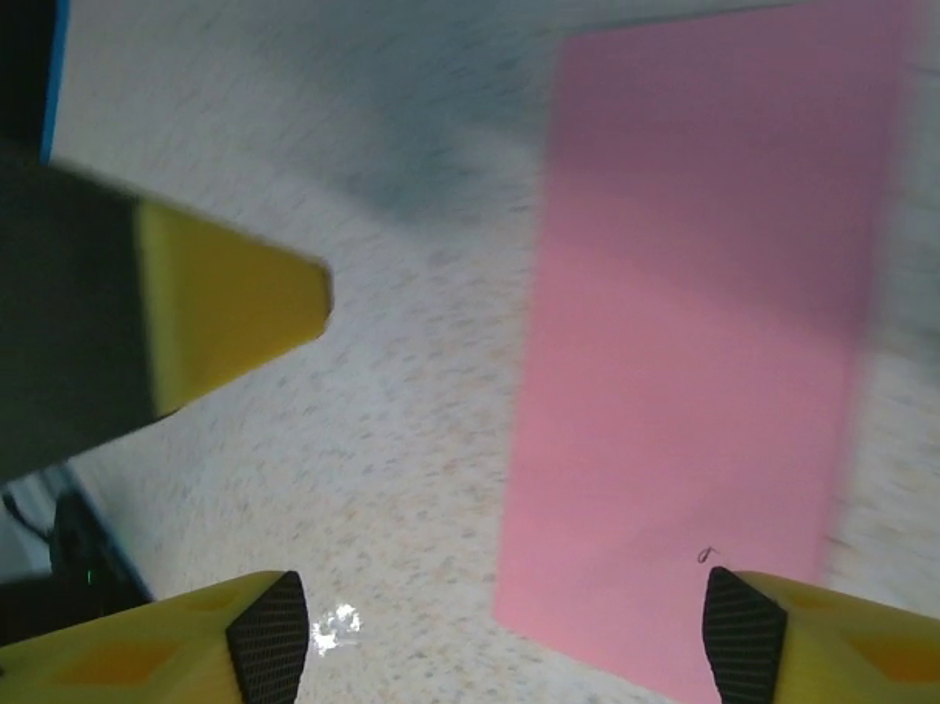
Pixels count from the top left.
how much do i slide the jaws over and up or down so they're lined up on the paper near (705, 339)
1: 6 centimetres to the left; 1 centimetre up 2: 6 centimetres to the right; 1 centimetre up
2
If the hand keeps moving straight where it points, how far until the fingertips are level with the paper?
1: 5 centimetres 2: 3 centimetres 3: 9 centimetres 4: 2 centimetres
3
